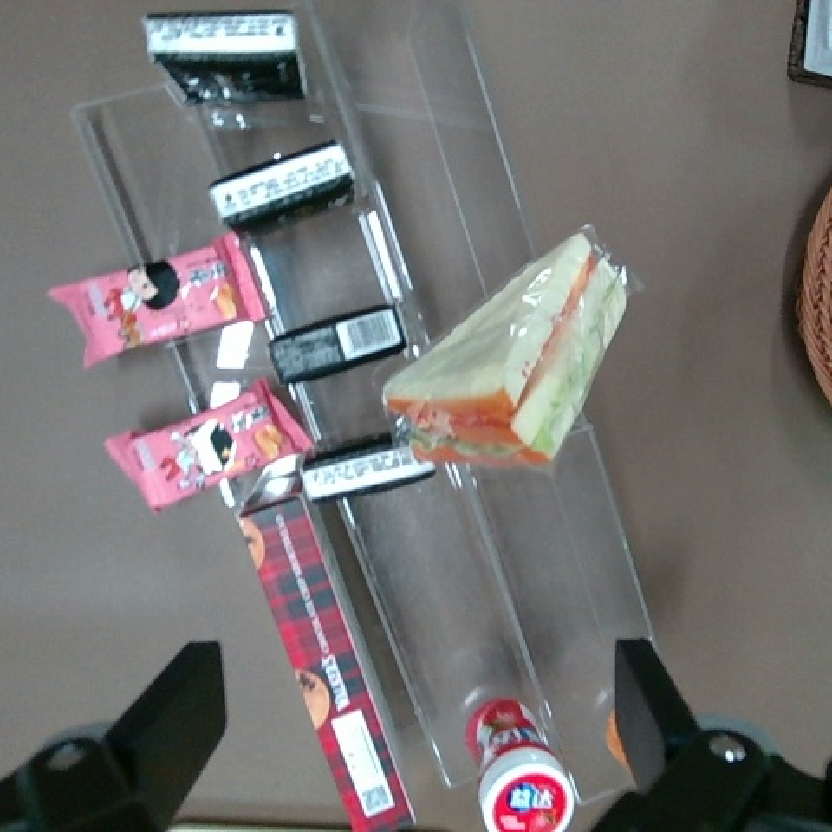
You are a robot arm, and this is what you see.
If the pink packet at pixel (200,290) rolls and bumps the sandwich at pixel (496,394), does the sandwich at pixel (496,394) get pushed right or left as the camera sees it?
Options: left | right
right
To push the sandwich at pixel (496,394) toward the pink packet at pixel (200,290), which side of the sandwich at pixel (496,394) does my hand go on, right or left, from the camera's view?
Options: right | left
right
